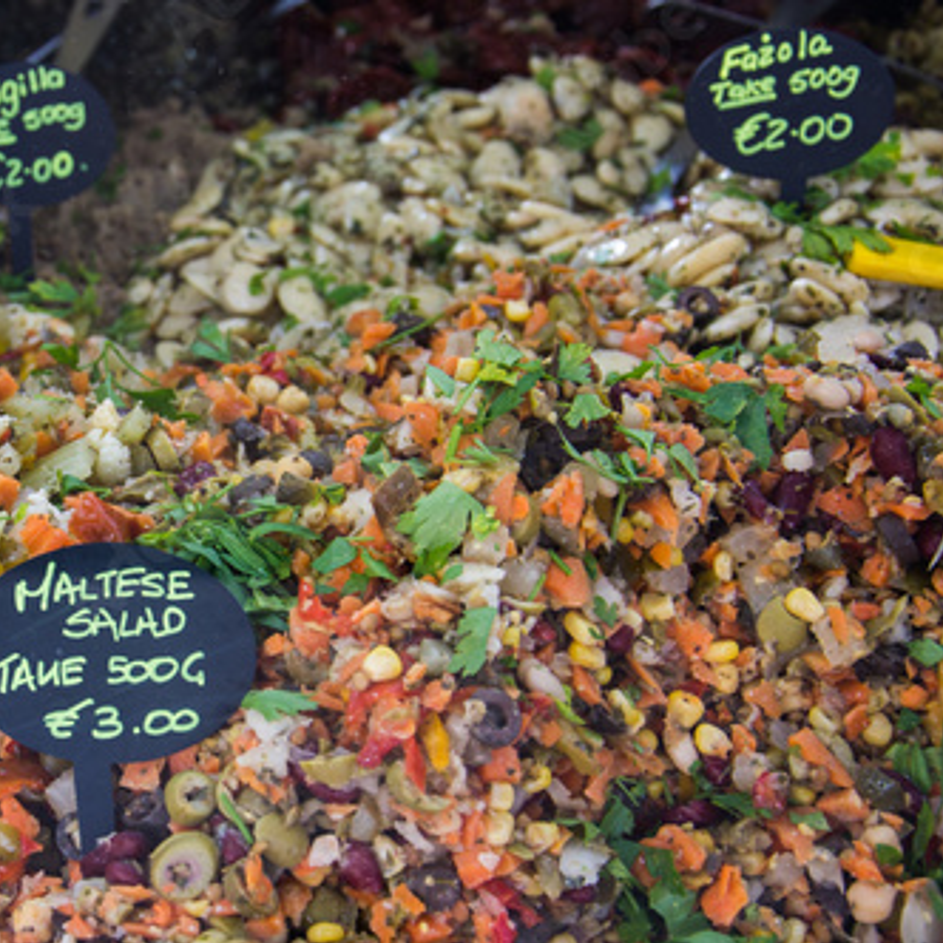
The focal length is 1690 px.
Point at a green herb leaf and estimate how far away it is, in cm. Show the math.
Location: (438, 524)
Opposite edges: (416, 572), (458, 487)
Span in pixels = √((458 − 416)² + (572 − 487)²) = 95 px
Physical span ≈ 2.8 cm
Distance from the camera = focal length × physical span / span in pixels = 1690 × 2.8 / 95 = 49.8 cm
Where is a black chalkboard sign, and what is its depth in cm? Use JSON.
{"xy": [106, 660], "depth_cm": 49.2}
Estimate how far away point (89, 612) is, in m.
0.492
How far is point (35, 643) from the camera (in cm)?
49.0
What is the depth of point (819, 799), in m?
0.520
